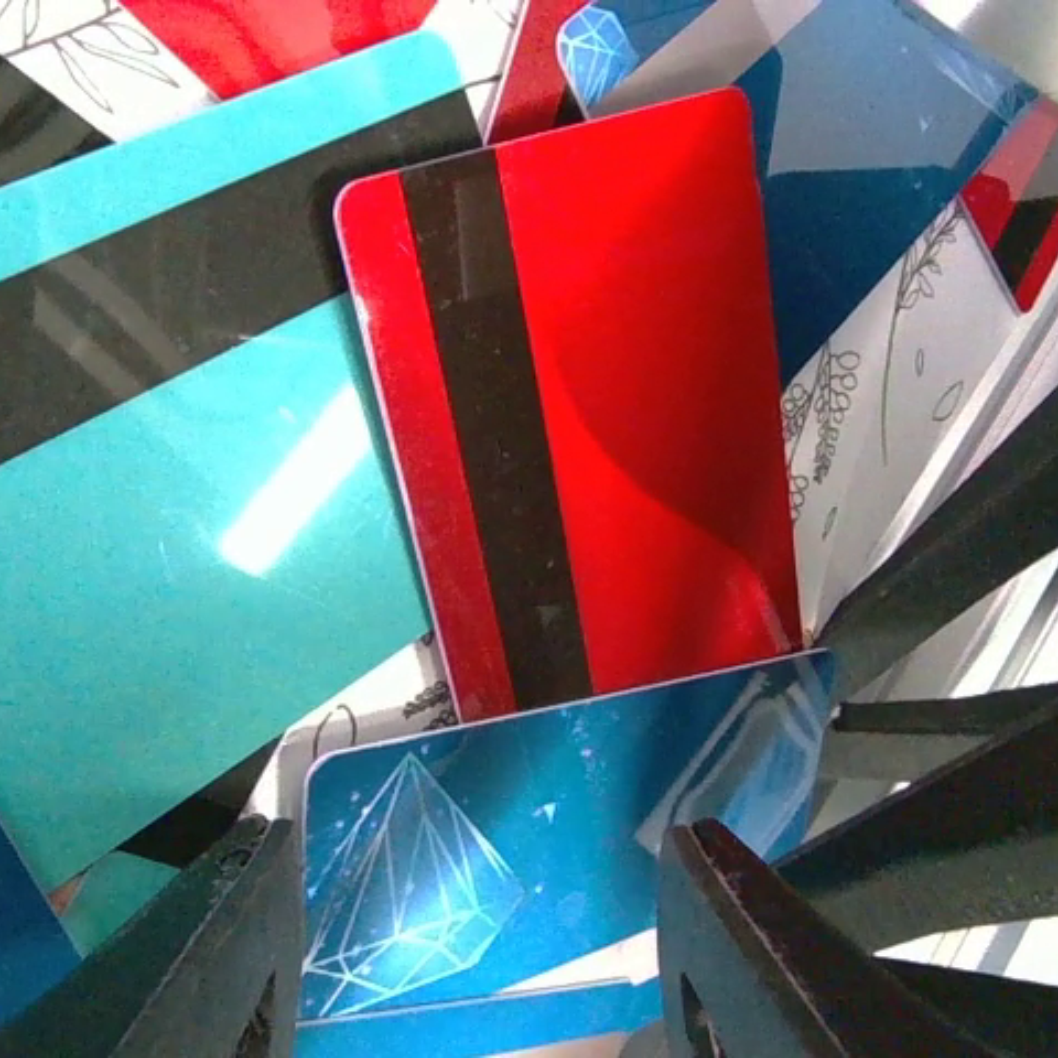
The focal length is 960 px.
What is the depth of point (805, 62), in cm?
11.9
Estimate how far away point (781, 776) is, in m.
0.136
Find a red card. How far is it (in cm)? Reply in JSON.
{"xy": [554, 254], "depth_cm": 10.0}
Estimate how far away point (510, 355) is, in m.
0.100
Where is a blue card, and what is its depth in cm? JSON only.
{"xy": [490, 825], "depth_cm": 11.1}
